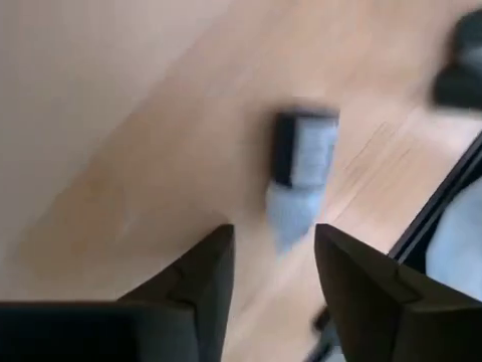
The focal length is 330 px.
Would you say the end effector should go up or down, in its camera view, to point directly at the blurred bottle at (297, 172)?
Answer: Direction: up.
